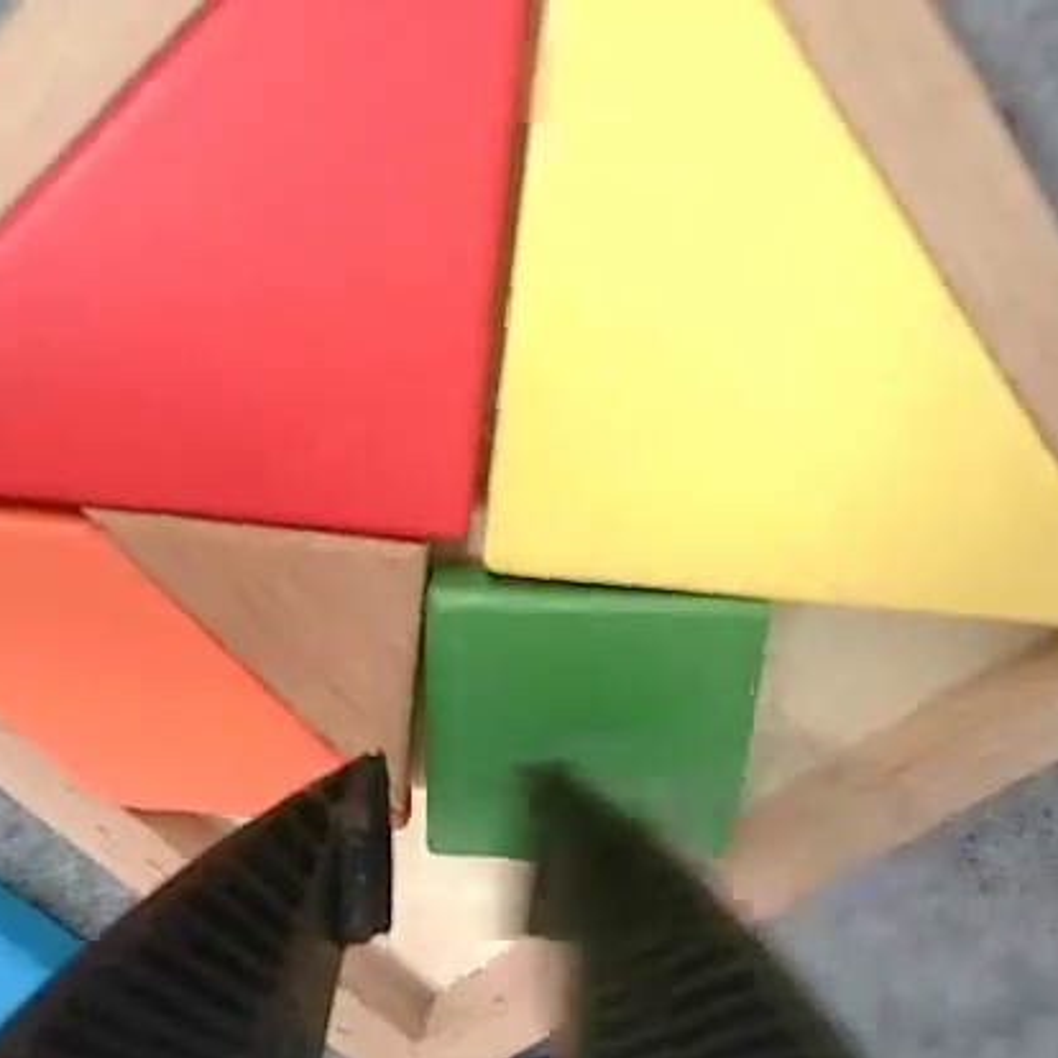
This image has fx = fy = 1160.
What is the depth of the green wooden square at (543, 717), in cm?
12.7
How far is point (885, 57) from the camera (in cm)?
9.8
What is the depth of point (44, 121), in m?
0.100
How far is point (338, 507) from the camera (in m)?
0.115
